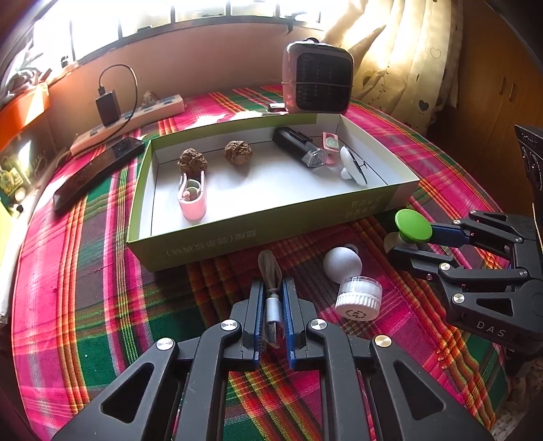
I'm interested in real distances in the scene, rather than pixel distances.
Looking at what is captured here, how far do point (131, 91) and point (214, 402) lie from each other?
0.60 metres

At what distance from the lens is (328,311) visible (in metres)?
0.12

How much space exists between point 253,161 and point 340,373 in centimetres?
20.2

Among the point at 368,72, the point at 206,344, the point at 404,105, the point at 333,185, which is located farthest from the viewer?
the point at 404,105

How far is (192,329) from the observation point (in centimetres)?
11.0

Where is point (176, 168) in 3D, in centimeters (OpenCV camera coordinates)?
(-10.3, -6.8, 20.5)

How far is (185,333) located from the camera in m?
0.11

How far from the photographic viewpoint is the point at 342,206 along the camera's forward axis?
142 millimetres

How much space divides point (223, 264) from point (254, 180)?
0.09m

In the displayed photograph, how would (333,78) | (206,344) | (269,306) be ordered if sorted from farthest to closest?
(333,78)
(269,306)
(206,344)

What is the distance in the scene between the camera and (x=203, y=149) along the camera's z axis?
0.22m

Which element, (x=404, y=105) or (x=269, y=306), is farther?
(x=404, y=105)

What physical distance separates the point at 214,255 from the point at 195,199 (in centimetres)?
4.6

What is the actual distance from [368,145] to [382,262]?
0.14 metres

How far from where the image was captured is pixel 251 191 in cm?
18.4

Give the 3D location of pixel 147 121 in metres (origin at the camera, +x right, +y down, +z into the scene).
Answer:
(-0.234, -0.205, 0.305)

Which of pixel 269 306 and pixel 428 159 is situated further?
pixel 428 159

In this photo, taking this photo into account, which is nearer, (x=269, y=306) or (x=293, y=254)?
(x=269, y=306)

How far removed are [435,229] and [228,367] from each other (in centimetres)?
17.1

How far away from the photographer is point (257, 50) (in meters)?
0.40

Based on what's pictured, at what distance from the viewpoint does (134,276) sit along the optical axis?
0.421 feet

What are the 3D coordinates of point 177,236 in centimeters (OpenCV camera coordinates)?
(-5.3, 0.3, 11.1)

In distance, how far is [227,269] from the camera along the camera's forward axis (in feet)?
0.45
